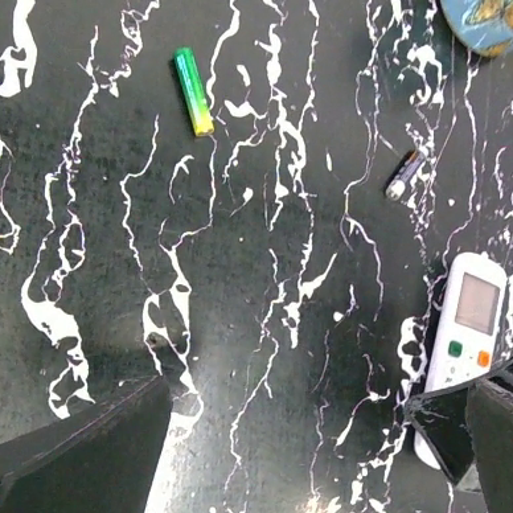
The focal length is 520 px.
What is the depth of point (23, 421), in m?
0.23
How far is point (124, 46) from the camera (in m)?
0.26
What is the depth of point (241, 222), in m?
0.29
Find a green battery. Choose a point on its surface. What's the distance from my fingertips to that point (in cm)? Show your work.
Where the fingertips would meet: pixel (315, 389), depth: about 14.9 cm
Green battery: pixel (185, 65), depth: about 26.5 cm
Ahead = object depth - fingertip depth = 26.5 - 14.9 = 11.6 cm
Right of the fingertips: about -6.9 cm
Down from the fingertips: about -15.2 cm
Straight-line distance = sqrt(ahead^2 + right^2 + down^2) = sqrt(11.6^2 + (-6.9)^2 + (-15.2)^2) = 20.3 cm
